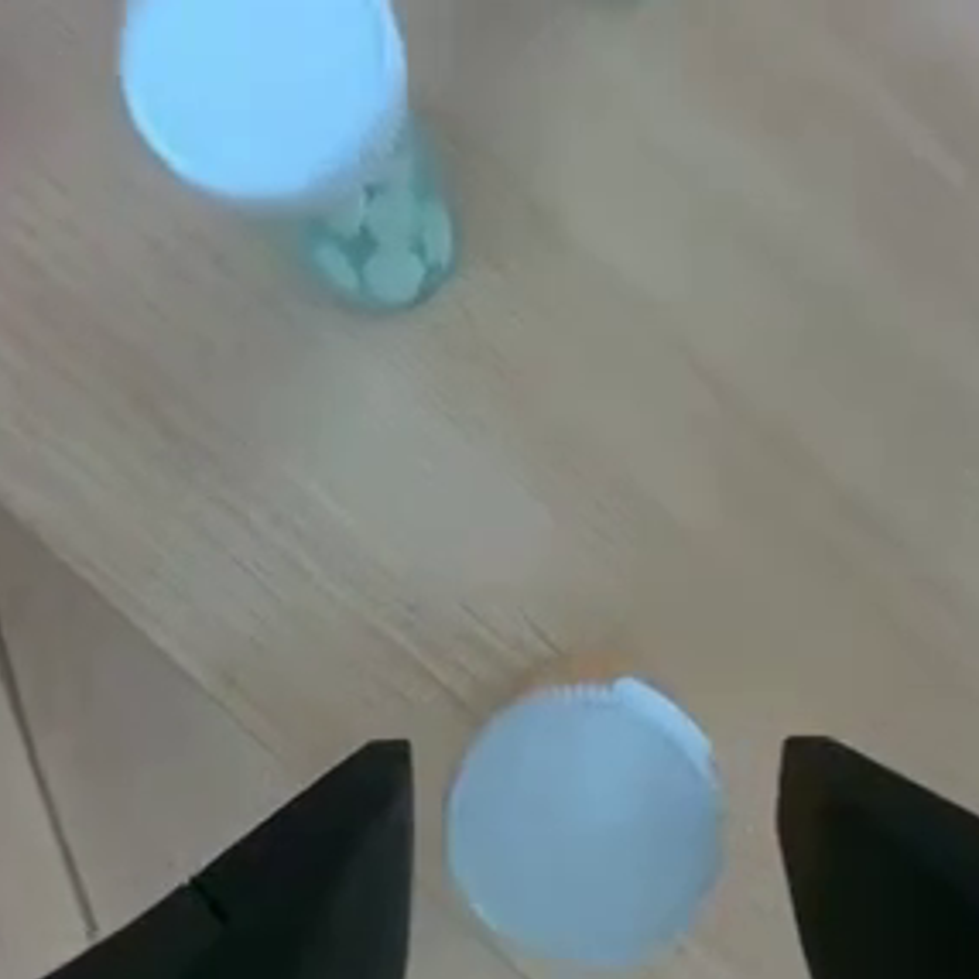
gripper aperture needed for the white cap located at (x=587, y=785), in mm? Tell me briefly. 25 mm
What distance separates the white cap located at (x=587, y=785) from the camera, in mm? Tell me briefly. Estimated at 102 mm.
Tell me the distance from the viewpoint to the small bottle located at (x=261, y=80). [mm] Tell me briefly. Around 102 mm.
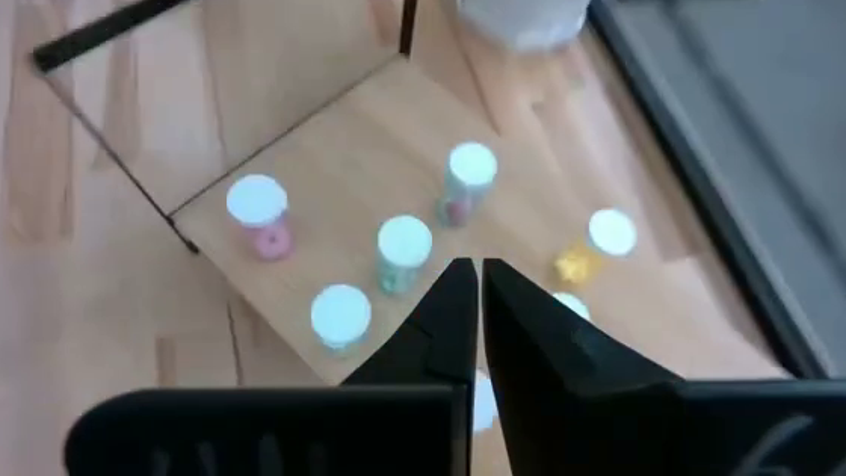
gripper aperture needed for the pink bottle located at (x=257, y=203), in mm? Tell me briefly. 24 mm
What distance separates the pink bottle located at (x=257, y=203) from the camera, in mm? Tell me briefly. Estimated at 233 mm.
